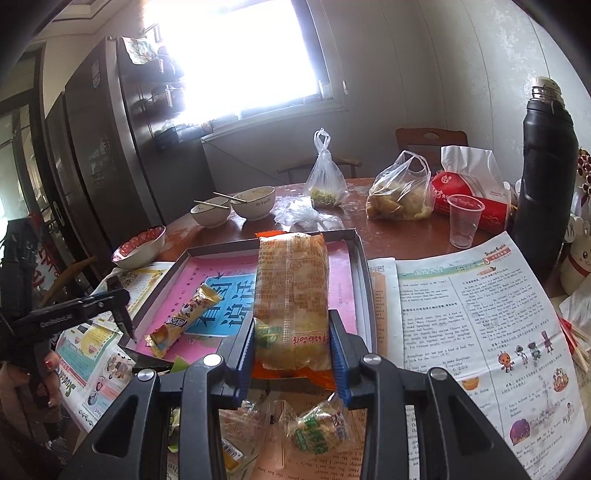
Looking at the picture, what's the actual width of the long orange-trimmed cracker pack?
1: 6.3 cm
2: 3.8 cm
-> 2
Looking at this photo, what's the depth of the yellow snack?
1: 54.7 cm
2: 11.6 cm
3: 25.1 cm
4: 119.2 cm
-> 3
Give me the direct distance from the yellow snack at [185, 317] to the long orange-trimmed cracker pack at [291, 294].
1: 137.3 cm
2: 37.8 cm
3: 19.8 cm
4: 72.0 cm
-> 3
